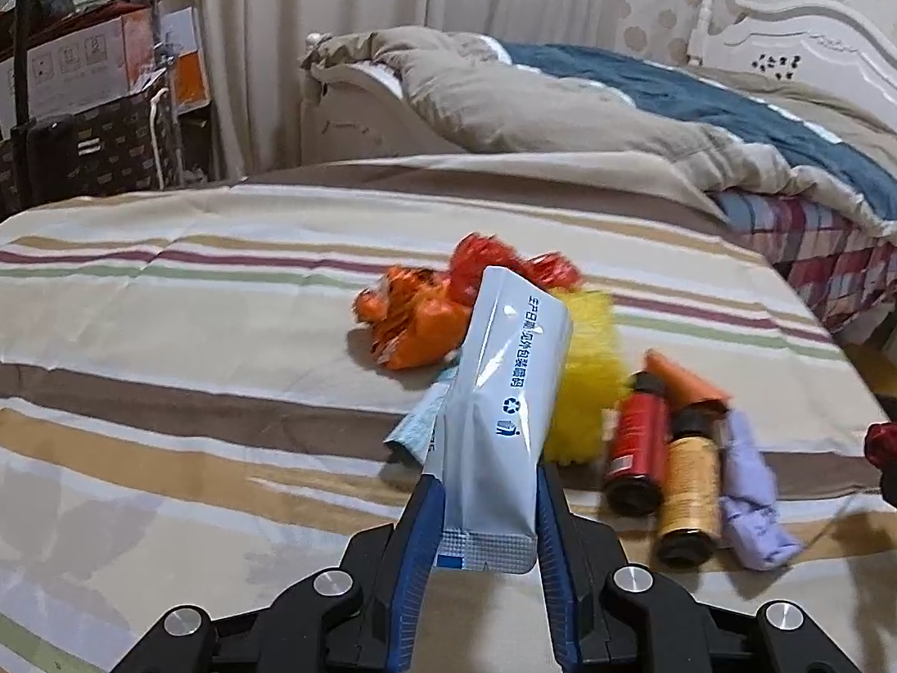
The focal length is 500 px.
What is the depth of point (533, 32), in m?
1.98
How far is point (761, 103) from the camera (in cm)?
148.2
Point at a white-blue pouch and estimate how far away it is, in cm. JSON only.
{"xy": [489, 431], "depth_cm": 12.2}
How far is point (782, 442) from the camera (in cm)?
22.6
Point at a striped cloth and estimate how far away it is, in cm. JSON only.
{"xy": [135, 408], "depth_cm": 19.7}
